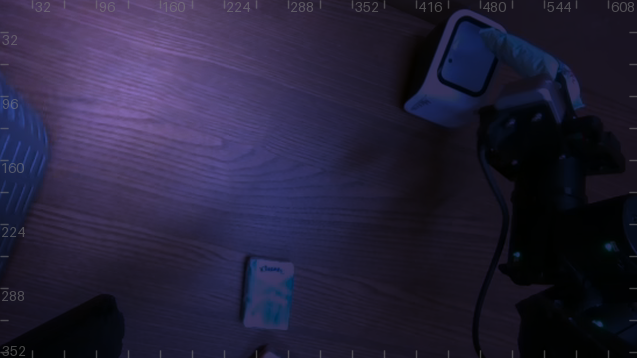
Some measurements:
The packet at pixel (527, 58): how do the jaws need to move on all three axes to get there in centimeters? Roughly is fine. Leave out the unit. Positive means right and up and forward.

[+23, +2, +34]

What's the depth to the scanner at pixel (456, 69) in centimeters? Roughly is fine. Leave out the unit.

46

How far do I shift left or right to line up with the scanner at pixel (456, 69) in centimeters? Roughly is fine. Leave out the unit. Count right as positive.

+18

